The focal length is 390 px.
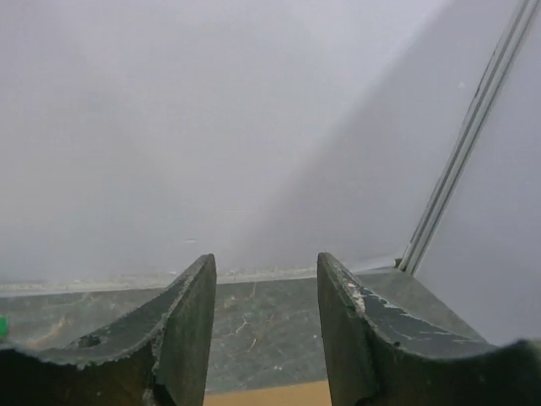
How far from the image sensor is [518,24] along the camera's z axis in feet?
2.469

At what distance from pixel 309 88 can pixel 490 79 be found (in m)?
0.425

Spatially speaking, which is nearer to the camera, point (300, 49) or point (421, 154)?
point (300, 49)

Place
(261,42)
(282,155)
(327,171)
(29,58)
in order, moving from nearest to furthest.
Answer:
(29,58)
(261,42)
(282,155)
(327,171)

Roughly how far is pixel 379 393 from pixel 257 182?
63.0 cm

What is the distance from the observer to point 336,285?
10.8 centimetres

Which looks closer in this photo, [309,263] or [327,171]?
[327,171]

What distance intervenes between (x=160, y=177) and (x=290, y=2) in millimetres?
321

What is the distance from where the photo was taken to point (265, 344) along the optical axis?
61.6cm

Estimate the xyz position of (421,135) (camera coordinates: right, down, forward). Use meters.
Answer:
(0.315, -0.141, 0.812)

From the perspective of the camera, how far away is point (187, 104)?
0.571m

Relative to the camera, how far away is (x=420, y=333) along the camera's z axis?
76 millimetres

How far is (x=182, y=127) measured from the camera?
585 millimetres

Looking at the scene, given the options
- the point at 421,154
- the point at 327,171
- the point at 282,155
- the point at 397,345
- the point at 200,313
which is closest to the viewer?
the point at 397,345

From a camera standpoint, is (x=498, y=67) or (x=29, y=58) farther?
(x=498, y=67)

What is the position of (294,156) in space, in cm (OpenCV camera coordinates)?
(4.2, -8.3, 69.5)

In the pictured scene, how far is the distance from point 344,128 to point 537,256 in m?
0.447

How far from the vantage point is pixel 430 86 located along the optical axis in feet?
2.481

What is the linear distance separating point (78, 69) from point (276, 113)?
0.295 m

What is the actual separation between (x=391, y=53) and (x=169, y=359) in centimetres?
70.8

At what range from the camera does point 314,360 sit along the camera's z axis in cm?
60.9

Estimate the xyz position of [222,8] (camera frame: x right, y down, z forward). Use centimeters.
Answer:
(-6.5, -26.2, 52.8)

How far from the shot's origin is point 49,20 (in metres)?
0.457
